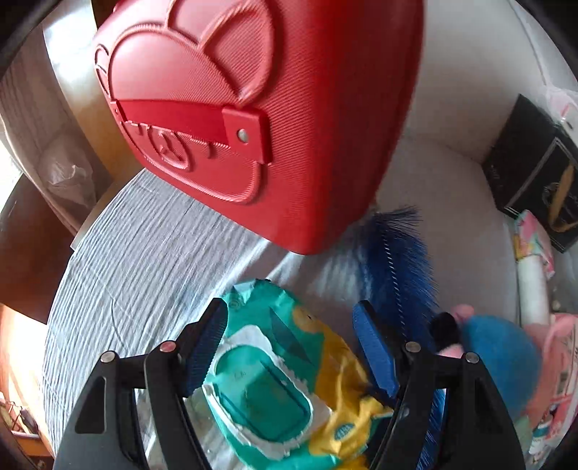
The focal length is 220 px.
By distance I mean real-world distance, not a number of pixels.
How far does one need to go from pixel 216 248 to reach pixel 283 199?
0.108m

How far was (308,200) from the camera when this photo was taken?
0.113 metres

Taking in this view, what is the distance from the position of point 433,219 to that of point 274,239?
181mm

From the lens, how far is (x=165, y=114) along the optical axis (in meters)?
0.110

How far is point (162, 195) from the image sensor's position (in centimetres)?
24.1

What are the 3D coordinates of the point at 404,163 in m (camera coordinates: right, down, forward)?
(0.158, -0.109, 0.258)

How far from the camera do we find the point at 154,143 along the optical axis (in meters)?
0.151

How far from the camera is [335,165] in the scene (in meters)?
0.096

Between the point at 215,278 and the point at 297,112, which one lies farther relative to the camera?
the point at 215,278

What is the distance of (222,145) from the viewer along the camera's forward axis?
0.355 ft

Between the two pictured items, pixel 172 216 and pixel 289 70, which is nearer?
pixel 289 70

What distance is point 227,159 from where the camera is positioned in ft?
0.382

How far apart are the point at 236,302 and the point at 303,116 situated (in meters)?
0.124

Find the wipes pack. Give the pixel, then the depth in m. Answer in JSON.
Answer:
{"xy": [278, 379], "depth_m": 0.113}

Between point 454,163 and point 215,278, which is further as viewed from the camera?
point 454,163

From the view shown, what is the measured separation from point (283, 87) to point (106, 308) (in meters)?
0.252

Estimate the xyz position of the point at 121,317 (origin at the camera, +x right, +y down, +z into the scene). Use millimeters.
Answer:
(-167, 73, 167)

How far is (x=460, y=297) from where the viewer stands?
0.168 metres
